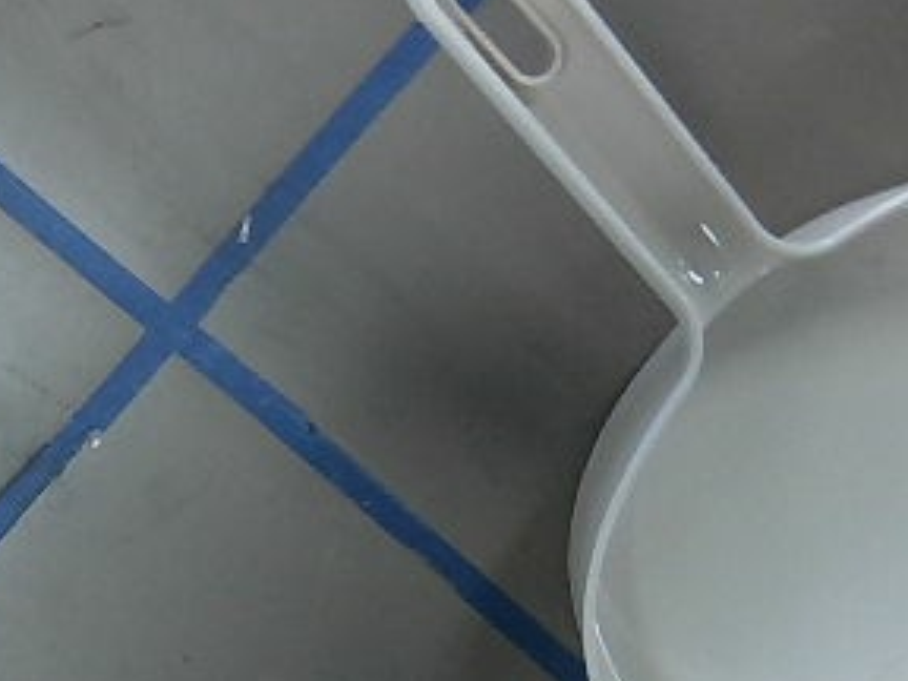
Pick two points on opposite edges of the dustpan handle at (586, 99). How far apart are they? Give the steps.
True size ≈ 3.8 cm
Endpoints: (531, 145), (631, 63)
Size in pixels = √((631 - 531)² + (145 - 63)²) = 129 px
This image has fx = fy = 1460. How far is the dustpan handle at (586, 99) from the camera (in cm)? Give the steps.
Distance from the camera = focal length × true size / size in pixels = 1460 × 3.8 / 129 = 43.0 cm
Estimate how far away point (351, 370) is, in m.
0.43
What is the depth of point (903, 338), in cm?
44.3
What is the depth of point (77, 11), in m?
0.41
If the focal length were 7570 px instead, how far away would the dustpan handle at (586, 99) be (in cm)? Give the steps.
Distance from the camera = focal length × true size / size in pixels = 7570 × 3.8 / 129 = 223.0 cm
